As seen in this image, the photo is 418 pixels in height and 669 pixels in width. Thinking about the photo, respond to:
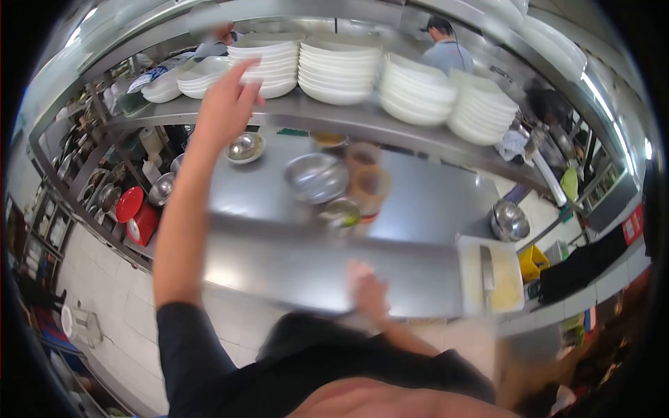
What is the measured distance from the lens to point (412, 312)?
2.018 feet

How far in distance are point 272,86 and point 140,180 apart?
0.819 metres

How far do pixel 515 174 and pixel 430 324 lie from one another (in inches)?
42.06

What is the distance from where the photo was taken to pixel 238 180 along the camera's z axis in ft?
2.858

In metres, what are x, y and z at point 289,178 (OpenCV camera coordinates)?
(-0.168, -0.116, 0.818)

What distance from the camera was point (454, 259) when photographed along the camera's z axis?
750 millimetres

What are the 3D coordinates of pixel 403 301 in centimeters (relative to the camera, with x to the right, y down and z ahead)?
(23.7, 31.2, 64.5)

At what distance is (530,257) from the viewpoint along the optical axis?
137.6cm

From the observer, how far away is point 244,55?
0.280 meters

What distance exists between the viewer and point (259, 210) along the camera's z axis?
2.660ft

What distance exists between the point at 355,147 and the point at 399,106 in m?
0.521

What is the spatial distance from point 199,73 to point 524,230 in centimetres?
137.7

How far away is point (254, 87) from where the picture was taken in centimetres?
23.6

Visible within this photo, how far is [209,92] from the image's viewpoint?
0.199 meters

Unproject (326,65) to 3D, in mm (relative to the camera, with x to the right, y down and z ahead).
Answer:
(-11, -249, 313)

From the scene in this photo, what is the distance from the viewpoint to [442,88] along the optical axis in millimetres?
320
